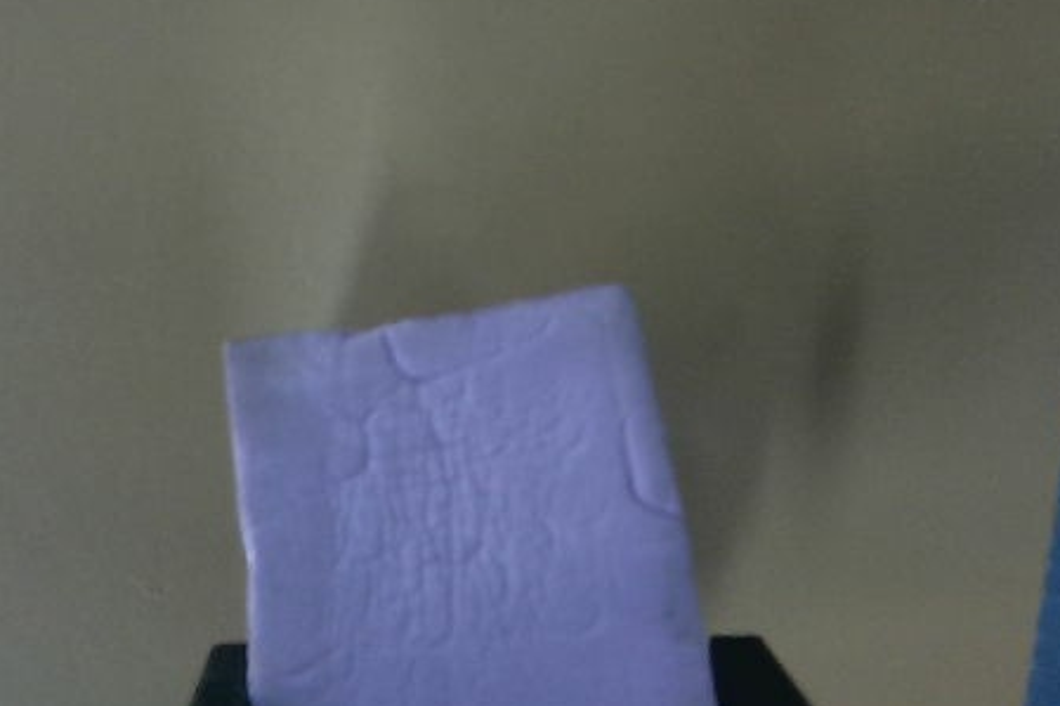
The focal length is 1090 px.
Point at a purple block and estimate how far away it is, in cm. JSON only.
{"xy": [478, 629], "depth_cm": 14.1}
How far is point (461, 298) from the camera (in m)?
0.197
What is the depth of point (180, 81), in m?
0.192
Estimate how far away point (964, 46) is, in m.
0.178
